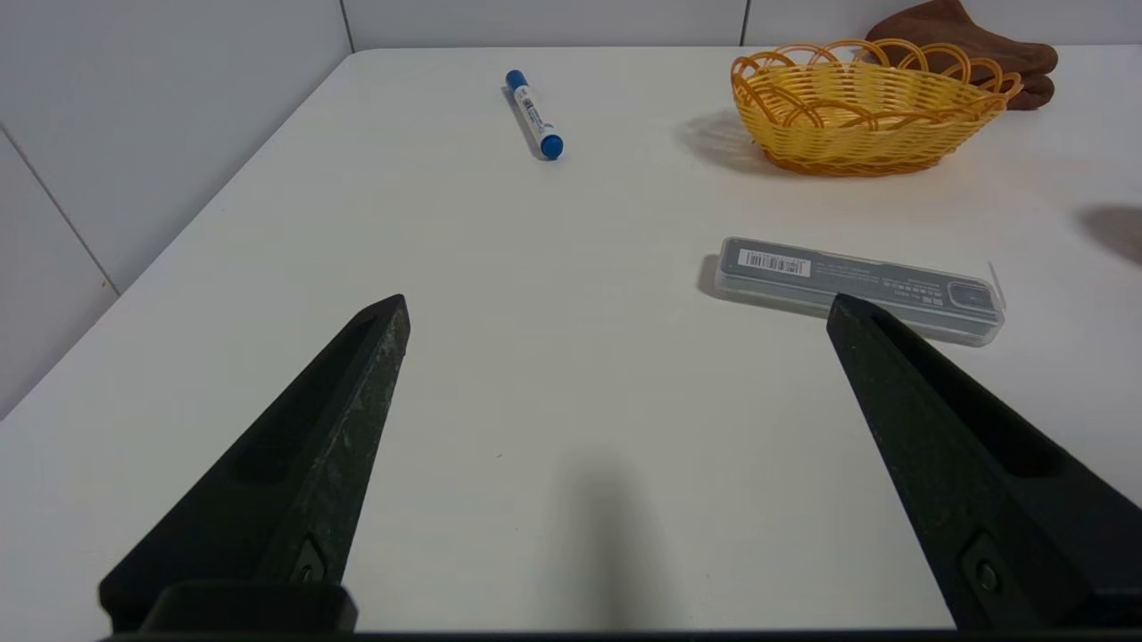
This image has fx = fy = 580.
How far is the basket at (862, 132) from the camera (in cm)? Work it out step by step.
True size ≈ 15.7 cm
Edges: (737, 110), (1005, 104)
Size in the image = √((1005 − 737)² + (110 − 104)²) = 268 px
Distance from the camera = focal length × true size / size in the image = 580 × 15.7 / 268 = 34.0 cm
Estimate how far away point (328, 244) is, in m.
0.334
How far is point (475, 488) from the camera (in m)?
0.215
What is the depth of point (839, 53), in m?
0.560
